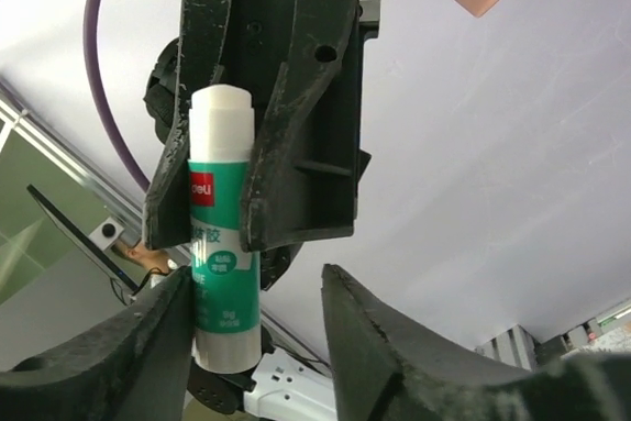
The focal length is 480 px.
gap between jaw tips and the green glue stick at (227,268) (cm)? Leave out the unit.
2.5

